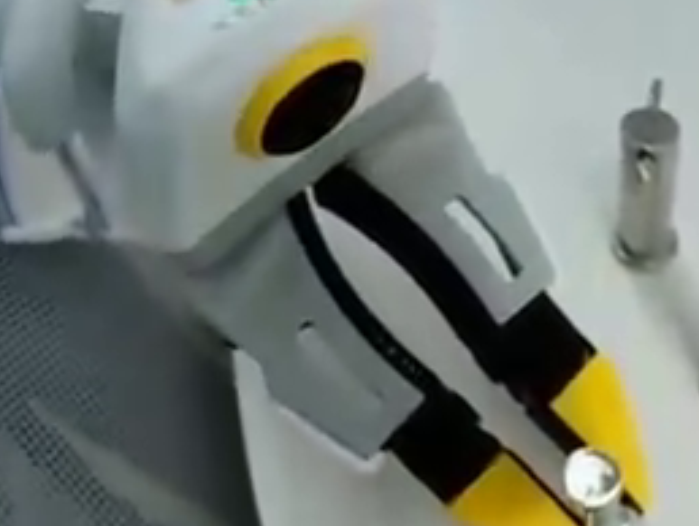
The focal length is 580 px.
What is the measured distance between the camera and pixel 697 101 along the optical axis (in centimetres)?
23.5

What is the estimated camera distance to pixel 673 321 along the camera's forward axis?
7.10 inches

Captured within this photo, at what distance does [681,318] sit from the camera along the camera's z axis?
0.589 ft

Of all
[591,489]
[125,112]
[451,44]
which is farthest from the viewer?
[451,44]

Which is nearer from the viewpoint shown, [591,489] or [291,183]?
[591,489]

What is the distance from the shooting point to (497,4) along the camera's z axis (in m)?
0.345

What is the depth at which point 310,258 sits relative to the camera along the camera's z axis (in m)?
0.139

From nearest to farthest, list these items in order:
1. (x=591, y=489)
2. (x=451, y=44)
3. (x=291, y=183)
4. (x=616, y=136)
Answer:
(x=591, y=489) < (x=291, y=183) < (x=616, y=136) < (x=451, y=44)

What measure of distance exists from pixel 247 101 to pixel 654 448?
15.9 cm

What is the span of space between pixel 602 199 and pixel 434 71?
14.1 centimetres

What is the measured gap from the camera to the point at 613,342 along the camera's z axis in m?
0.186

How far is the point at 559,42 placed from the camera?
298 mm

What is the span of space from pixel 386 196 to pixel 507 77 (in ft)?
0.616

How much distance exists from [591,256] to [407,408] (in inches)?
4.67

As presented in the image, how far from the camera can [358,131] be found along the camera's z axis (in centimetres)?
13.2

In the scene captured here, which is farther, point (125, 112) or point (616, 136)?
point (616, 136)

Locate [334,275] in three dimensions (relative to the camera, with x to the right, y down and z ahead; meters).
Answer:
(-0.004, 0.003, 0.142)

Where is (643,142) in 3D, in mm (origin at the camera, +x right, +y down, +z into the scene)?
(86, -38, 153)

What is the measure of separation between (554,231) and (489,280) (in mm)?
99

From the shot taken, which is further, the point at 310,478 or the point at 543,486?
the point at 310,478

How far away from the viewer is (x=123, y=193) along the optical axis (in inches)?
4.06

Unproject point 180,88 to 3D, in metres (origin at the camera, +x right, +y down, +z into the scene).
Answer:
(-0.027, -0.025, 0.081)
